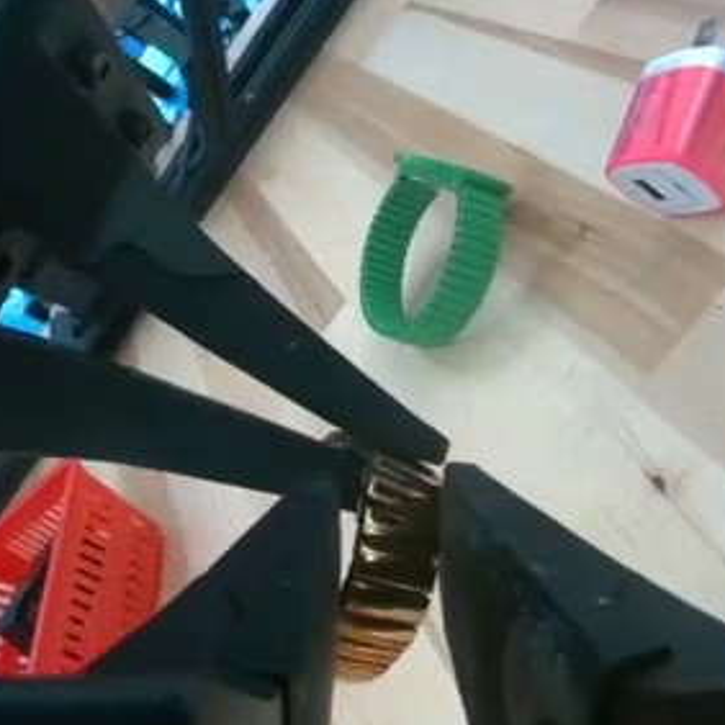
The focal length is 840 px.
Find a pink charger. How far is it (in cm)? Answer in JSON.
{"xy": [685, 129], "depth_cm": 21.2}
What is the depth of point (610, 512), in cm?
21.1
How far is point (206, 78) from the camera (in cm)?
50.6
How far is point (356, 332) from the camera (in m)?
0.34
